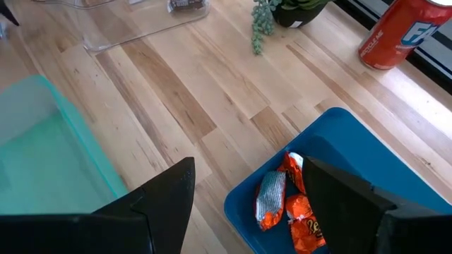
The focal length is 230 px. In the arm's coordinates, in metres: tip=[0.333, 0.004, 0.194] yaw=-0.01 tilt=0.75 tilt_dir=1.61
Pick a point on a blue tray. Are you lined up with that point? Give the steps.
Blue tray: pixel (366, 134)
Spot straight below the gripper: (246, 199)
Offset right in the picture ≈ 0.142 m
Offset up in the picture ≈ 0.068 m
Picture right, in the arm's axes = (cos(yaw), sin(yaw)) = (cos(-0.01), sin(-0.01)) = (1.000, -0.010)
Picture up, in the arm's axes = (-sin(yaw), cos(yaw)) = (0.010, 1.000)
Move = offset right * picture right + offset up * picture up = 0.142 * (1.000, -0.010) + 0.068 * (0.010, 1.000) = (0.143, 0.067) m
Target = tip + move = (0.333, 0.004) + (0.143, 0.067) = (0.476, 0.071) m
Length of the move = sqrt(0.143^2 + 0.067^2) = 0.158 m
Lined up (within 0.02 m)? 0.158 >= 0.02, so no
